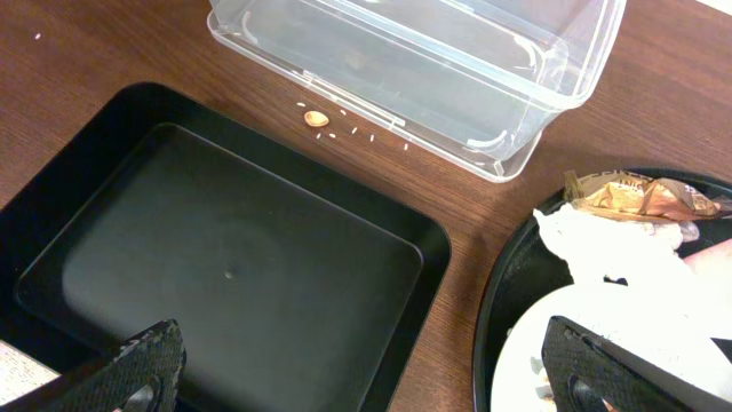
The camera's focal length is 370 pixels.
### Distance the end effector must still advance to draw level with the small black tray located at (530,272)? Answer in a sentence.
The axial distance from the jaws to the small black tray located at (530,272) is 16.8 centimeters.

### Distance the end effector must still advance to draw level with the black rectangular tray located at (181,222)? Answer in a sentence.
The axial distance from the jaws to the black rectangular tray located at (181,222) is 17.6 centimeters.

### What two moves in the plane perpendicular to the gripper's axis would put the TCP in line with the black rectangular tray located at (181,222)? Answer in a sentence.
In the gripper frame, pointing the fingers straight at the black rectangular tray located at (181,222) calls for a shift of 14.1 centimeters to the left and 6.2 centimeters down.

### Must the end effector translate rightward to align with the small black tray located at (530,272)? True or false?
True.

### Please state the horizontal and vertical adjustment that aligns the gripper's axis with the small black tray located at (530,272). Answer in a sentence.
The sideways and vertical offset from the gripper's axis to the small black tray located at (530,272) is 12.8 centimeters to the right and 10.2 centimeters down.

